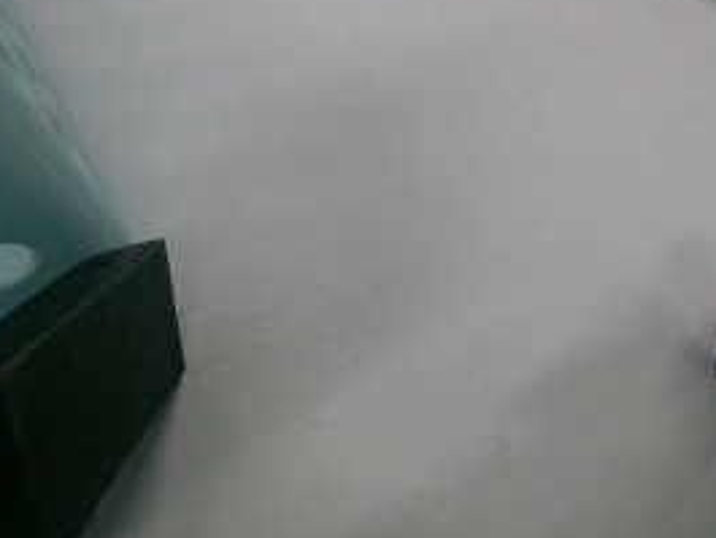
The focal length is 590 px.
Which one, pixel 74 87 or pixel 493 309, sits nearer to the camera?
pixel 493 309

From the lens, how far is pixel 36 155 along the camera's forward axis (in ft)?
0.240

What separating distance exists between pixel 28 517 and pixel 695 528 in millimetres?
87

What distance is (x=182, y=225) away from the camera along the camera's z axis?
0.360 feet

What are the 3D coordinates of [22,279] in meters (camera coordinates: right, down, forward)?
(-0.046, 0.002, 0.084)

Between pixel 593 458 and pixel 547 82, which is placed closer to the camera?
pixel 593 458

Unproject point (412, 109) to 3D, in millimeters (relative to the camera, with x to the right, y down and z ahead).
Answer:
(11, -33, 120)

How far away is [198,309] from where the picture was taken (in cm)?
10.2

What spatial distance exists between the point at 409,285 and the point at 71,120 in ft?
0.249

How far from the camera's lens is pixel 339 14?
0.133 meters

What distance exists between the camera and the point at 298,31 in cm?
13.1

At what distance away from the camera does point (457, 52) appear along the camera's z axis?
12.6cm

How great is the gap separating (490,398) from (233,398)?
1.62 inches

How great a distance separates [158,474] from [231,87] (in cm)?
7.6

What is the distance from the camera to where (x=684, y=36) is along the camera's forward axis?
127 mm

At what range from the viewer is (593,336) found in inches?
3.78

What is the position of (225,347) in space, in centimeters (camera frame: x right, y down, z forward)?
(-2.2, 1.3, 9.9)

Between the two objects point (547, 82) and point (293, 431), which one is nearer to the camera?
point (293, 431)

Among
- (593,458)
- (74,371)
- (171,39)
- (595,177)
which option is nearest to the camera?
(74,371)

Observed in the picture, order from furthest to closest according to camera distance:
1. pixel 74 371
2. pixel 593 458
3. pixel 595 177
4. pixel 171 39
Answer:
pixel 171 39 > pixel 595 177 > pixel 593 458 > pixel 74 371

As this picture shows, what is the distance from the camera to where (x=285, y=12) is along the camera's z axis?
13.4cm

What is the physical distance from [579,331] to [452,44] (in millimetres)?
69

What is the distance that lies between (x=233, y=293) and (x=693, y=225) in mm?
85
